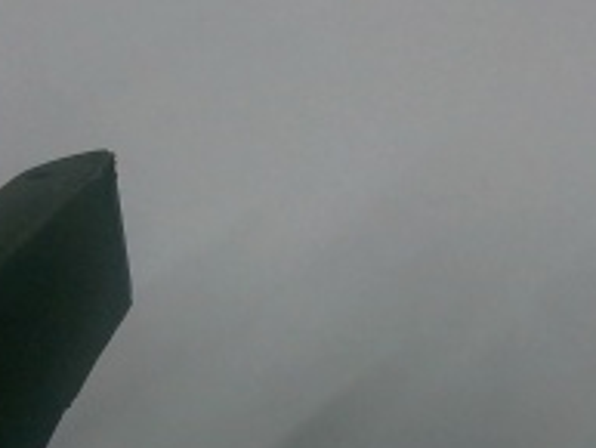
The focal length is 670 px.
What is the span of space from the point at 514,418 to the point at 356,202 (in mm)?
62

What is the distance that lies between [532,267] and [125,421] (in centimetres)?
8.8

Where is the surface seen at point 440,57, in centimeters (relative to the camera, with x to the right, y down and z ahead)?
(4.1, -4.8, 18.9)

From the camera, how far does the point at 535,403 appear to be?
122mm

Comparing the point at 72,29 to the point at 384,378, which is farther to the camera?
the point at 72,29

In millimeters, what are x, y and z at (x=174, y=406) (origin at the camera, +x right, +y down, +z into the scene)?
(-23, 35, 131)

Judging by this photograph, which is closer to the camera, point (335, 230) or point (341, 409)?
point (341, 409)

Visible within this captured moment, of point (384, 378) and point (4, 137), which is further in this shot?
point (4, 137)

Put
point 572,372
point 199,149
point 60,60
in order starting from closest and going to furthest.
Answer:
point 572,372 < point 199,149 < point 60,60

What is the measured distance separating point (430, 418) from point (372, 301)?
1.11 inches

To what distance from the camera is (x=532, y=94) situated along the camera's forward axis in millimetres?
175

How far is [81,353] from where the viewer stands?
89 mm

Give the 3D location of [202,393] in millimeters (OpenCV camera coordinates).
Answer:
(-18, 33, 132)

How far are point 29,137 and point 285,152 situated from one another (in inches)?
2.78

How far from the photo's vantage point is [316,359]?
0.439 ft

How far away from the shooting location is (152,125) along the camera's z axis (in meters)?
0.184

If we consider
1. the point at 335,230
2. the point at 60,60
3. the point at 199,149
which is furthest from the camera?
the point at 60,60

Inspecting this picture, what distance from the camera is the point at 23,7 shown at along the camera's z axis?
229 millimetres

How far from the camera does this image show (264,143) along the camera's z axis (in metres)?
0.175

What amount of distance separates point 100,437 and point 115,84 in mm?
106

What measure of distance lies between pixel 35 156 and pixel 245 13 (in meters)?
0.077

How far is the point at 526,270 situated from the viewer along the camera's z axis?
141mm

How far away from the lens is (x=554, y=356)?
12.7 centimetres
